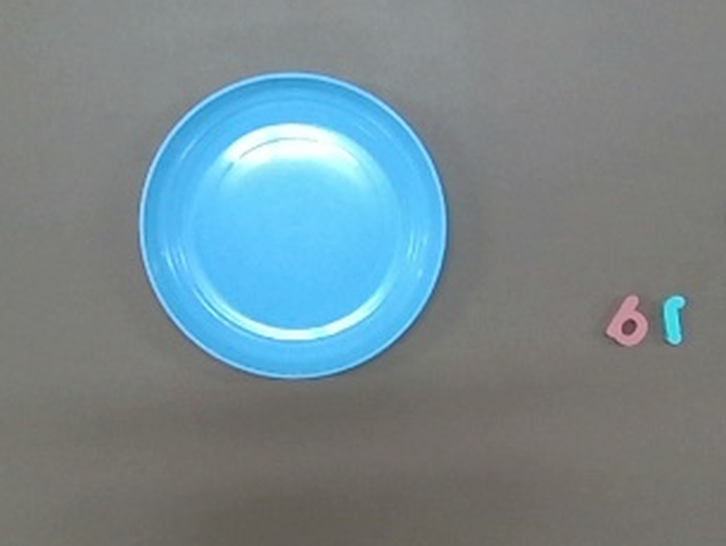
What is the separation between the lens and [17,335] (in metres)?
0.622

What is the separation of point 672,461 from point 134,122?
436mm

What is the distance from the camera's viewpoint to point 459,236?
622 mm

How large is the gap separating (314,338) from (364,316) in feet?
0.120

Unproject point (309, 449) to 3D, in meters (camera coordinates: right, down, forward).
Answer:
(-0.037, 0.122, 0.634)

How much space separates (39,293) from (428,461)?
0.289 metres

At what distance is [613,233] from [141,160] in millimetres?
321

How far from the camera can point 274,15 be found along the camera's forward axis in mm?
604

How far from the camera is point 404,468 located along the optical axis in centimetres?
63.7

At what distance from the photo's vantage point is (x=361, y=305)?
0.619 meters

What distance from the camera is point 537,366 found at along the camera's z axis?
63.2 centimetres

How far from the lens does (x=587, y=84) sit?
0.614 metres

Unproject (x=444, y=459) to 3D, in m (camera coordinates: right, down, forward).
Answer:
(0.057, 0.129, 0.637)

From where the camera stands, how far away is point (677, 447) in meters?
0.640

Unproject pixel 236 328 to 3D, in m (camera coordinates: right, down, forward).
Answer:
(-0.085, 0.037, 0.615)

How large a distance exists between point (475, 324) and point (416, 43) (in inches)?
7.54

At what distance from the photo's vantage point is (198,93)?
60.9 centimetres

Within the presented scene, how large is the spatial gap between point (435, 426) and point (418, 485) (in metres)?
0.044
